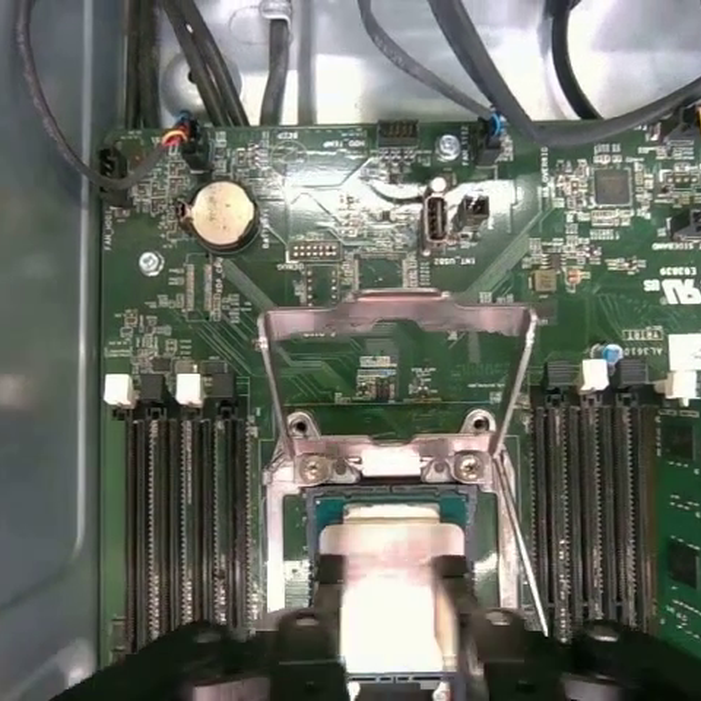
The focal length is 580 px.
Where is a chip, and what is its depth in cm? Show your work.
Location: (612, 181)
Endpoints: (593, 186), (631, 186)
Apparent span = 631 - 593 = 38 px
Actual span ~ 1.2 cm
Depth = focal length * actual span / apparent span = 580 * 1.2 / 38 = 18.3 cm
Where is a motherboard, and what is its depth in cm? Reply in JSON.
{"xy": [660, 262], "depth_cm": 18.1}
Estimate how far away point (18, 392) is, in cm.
14.3
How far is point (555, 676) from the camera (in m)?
0.093
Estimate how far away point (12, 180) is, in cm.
14.2
